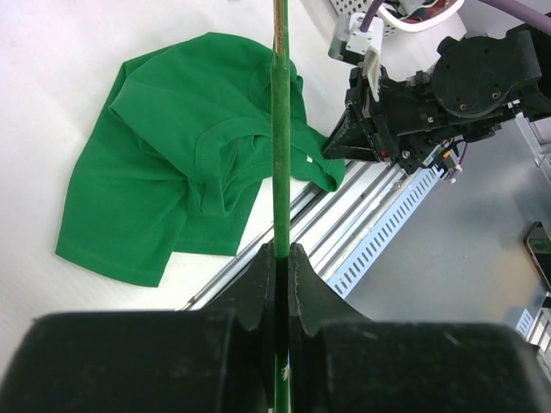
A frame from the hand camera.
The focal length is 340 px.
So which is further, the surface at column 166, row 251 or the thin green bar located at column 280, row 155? The surface at column 166, row 251
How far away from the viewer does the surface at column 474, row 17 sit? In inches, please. 27.1 in
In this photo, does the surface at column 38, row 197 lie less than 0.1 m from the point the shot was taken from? No
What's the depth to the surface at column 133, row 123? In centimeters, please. 32.3 cm
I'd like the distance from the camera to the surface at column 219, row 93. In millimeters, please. 375 mm
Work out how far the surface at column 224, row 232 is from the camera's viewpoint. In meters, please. 0.394 m
